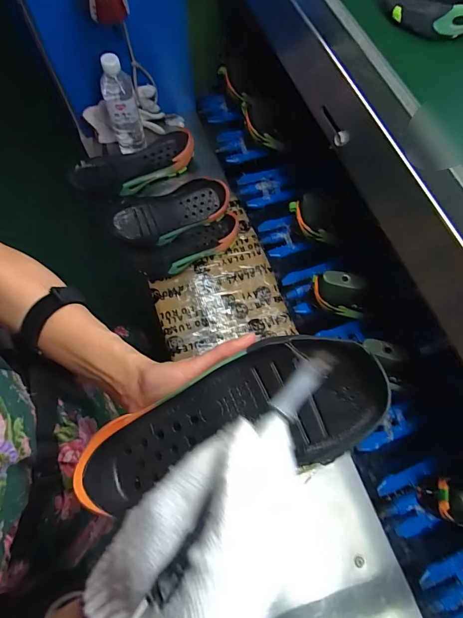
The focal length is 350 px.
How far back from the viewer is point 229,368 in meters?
0.28

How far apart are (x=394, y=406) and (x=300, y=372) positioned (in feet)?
1.66

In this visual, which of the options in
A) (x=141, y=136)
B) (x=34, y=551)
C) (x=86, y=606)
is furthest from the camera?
(x=141, y=136)

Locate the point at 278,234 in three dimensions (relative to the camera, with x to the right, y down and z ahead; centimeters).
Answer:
(10.5, -16.6, 77.7)

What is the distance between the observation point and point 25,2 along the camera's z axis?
24.56 inches

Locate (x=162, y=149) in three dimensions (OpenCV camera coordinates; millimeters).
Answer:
(-157, -362, 794)

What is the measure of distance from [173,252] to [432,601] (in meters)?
0.73

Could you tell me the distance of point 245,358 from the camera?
0.28m

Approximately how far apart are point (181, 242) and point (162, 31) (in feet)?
1.52

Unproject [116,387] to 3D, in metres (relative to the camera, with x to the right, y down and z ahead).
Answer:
(-0.103, 0.071, 0.315)

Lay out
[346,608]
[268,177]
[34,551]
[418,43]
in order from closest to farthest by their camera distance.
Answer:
[34,551]
[418,43]
[268,177]
[346,608]

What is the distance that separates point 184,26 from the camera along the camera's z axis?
2.413ft

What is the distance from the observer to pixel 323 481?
1.915ft

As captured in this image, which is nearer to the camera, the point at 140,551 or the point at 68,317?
the point at 140,551

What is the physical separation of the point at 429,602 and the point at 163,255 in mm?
738

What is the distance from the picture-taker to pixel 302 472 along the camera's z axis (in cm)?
58.2

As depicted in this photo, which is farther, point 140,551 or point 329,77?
point 329,77

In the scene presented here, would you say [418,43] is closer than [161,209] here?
Yes

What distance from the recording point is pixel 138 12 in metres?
0.70

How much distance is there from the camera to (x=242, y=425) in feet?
0.63

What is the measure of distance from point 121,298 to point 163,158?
34.2cm

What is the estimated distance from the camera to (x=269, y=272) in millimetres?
713

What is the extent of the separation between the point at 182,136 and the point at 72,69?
267mm
